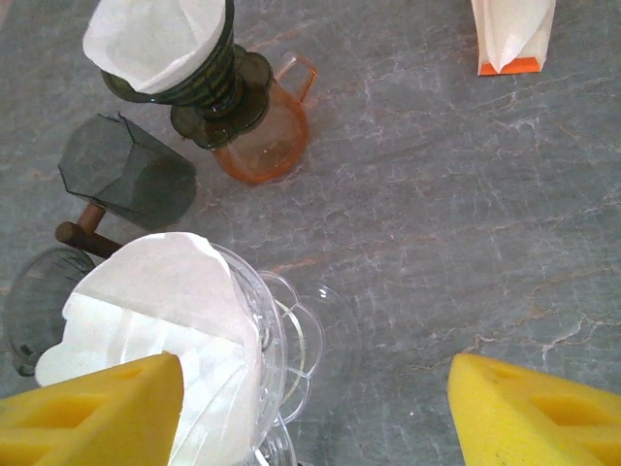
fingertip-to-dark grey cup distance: 301 mm.
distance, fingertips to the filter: 115 mm.
